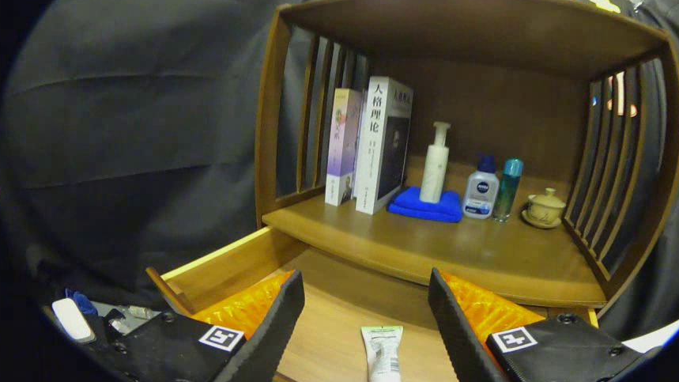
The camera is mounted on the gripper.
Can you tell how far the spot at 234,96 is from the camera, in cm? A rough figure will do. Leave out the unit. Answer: 87
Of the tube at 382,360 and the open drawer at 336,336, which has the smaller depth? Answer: tube
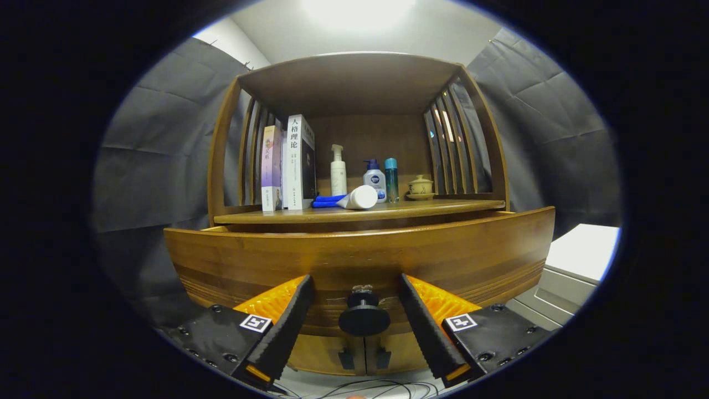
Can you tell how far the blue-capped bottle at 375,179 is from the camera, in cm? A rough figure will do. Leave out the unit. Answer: 48
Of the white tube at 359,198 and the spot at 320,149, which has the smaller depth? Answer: white tube at 359,198
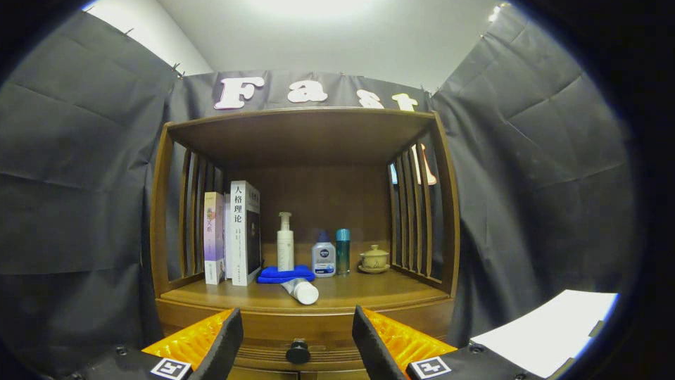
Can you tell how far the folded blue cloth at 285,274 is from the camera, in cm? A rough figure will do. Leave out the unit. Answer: 49
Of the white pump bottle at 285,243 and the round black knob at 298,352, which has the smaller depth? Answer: round black knob
